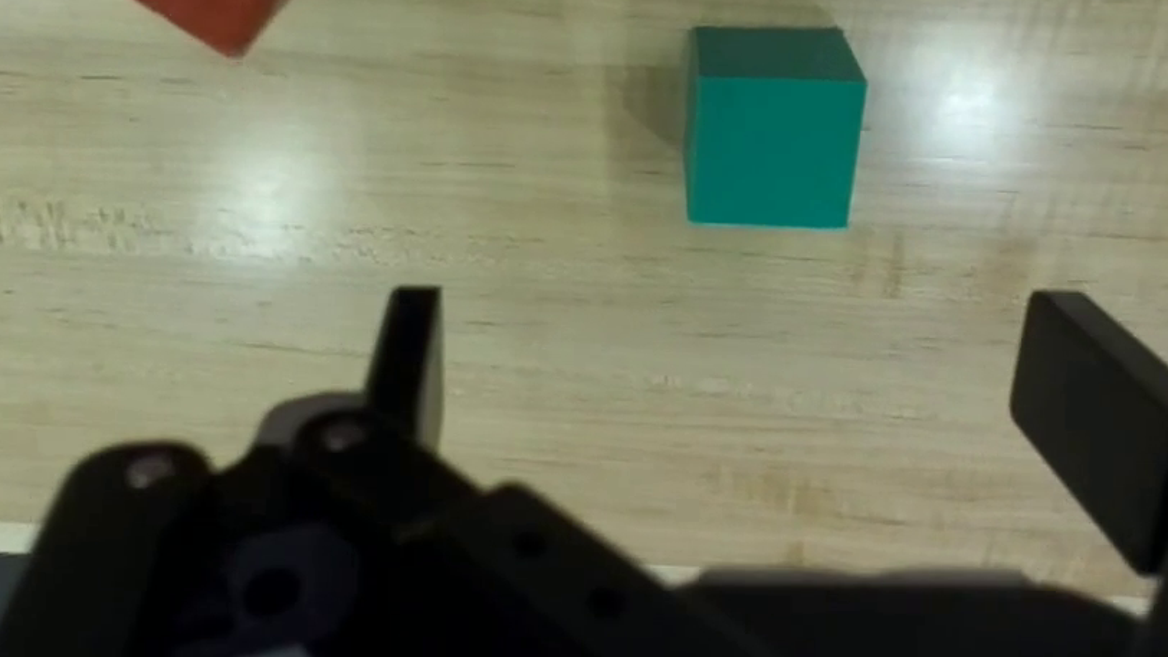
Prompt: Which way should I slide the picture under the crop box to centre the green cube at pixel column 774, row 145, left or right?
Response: Left

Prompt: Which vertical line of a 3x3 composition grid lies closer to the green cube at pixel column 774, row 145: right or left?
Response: Right

